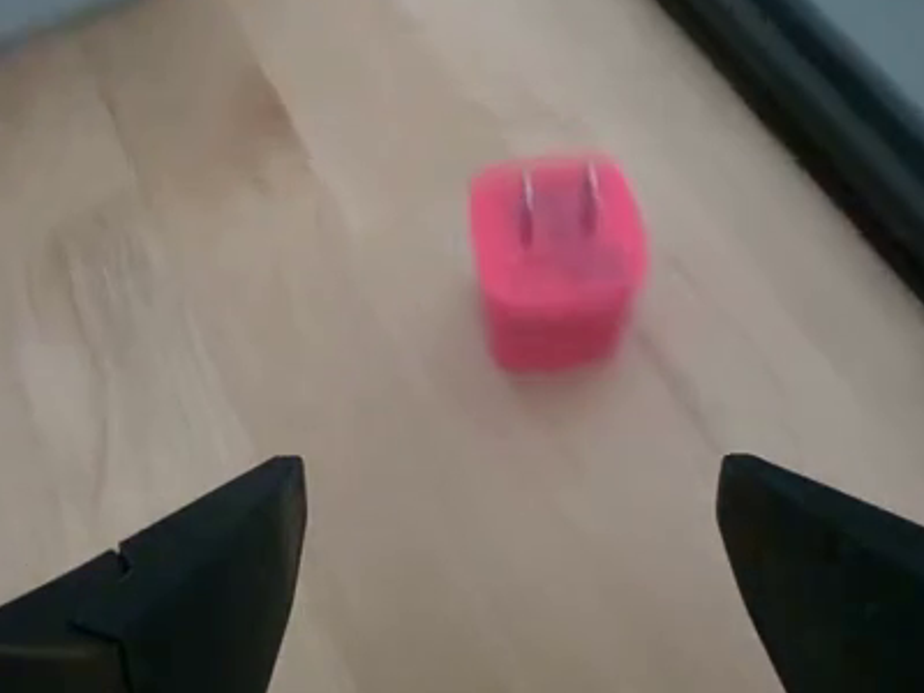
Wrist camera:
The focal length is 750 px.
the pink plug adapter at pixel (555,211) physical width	34 millimetres
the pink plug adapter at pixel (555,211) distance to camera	156 millimetres
